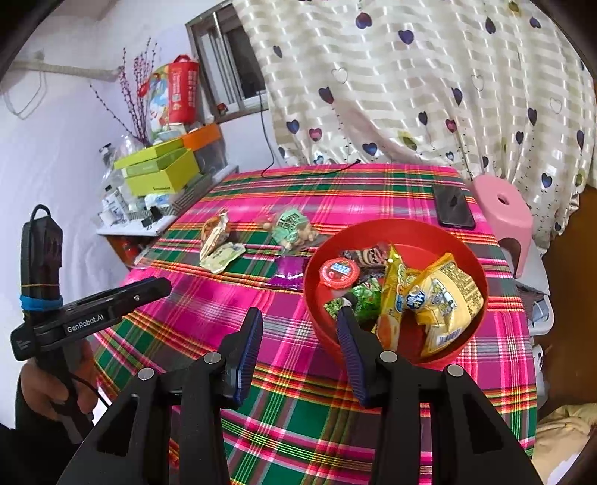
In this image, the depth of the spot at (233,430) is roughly 182 mm.
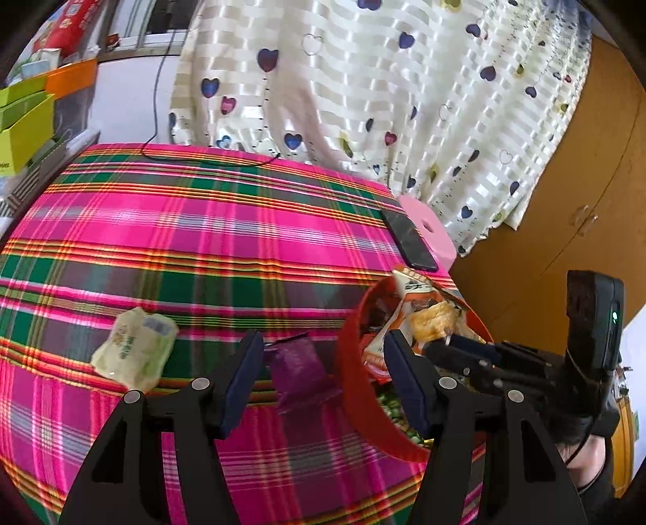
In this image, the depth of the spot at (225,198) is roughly 345 mm.
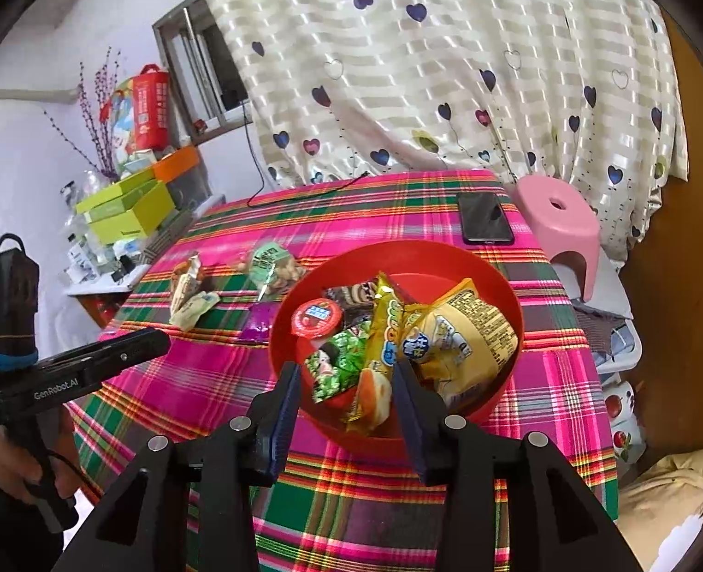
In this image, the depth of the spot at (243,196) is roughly 898 mm.
